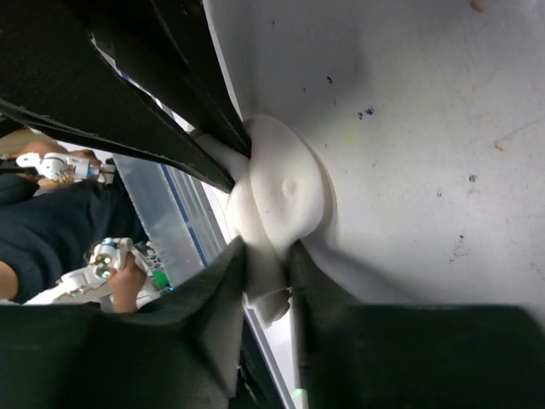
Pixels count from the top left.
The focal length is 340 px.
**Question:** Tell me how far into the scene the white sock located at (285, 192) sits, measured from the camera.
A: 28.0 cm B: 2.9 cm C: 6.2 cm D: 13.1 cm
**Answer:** D

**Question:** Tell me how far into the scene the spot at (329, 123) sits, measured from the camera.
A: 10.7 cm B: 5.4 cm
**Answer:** A

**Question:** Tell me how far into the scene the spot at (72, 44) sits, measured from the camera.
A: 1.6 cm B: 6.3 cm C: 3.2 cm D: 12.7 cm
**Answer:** B

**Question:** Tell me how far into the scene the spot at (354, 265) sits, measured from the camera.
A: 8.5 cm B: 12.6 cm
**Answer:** B

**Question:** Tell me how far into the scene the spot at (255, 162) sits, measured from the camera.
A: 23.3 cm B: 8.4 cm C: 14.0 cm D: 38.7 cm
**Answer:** C

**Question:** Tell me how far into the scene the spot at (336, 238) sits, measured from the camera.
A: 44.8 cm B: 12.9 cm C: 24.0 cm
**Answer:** B

